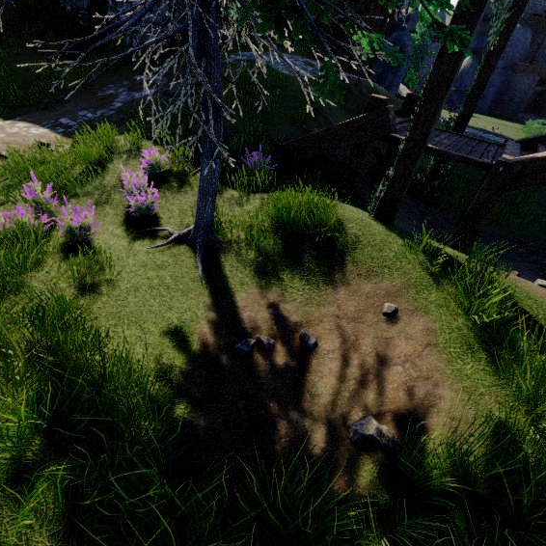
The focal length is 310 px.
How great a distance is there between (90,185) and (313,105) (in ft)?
26.5

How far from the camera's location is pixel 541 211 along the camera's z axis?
40.6ft

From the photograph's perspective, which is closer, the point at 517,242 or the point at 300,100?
the point at 517,242

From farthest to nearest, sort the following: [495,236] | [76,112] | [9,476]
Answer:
[76,112] → [495,236] → [9,476]

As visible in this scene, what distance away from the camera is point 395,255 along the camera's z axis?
483 centimetres

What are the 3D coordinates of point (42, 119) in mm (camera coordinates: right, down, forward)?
(-7464, -4961, 10065)

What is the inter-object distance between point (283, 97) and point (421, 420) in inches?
418

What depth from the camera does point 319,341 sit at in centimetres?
398

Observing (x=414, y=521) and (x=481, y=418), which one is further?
(x=481, y=418)

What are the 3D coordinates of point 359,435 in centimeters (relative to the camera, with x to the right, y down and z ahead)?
(79, 149, 278)

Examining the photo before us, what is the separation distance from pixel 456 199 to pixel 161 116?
10265 mm

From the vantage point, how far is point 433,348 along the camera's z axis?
3.66 meters

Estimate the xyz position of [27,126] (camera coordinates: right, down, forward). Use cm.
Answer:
(-756, -447, 954)

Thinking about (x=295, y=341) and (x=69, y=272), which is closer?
(x=295, y=341)

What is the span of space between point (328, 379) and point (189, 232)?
11.0 ft

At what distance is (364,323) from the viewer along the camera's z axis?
4069 millimetres

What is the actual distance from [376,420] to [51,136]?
1103cm

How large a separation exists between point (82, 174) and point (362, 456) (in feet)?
22.6

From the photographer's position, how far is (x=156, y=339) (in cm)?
363

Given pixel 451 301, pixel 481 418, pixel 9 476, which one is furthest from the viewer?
pixel 451 301

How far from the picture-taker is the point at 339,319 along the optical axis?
419cm

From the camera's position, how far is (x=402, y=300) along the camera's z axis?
4.23m

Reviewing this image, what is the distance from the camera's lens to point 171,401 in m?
2.89
